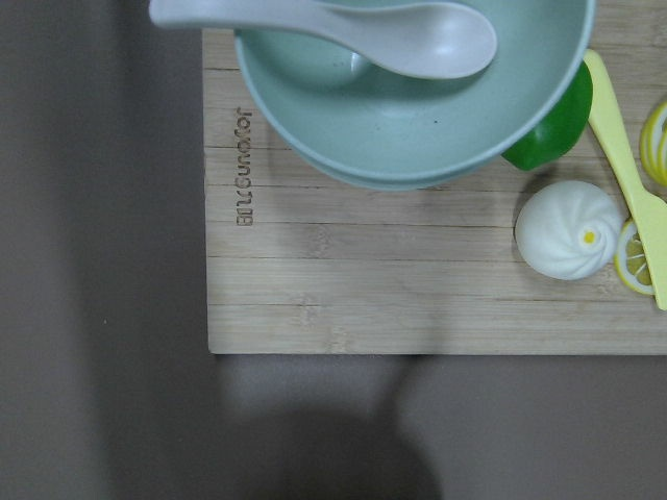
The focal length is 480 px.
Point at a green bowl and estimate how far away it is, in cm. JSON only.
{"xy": [378, 129], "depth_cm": 23.3}
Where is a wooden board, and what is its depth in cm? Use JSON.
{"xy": [339, 268], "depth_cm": 30.5}
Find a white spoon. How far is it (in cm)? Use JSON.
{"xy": [434, 39], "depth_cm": 22.2}
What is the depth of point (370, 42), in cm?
21.3
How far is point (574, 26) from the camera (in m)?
0.18
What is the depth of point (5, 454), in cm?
32.9
